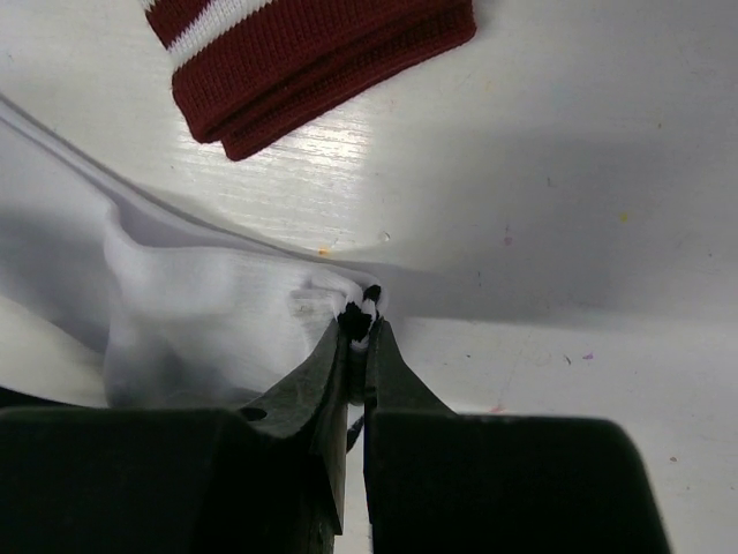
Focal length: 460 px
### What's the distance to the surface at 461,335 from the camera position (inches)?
6.2 in

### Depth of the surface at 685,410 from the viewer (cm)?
16.3 cm

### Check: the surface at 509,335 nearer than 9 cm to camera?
no

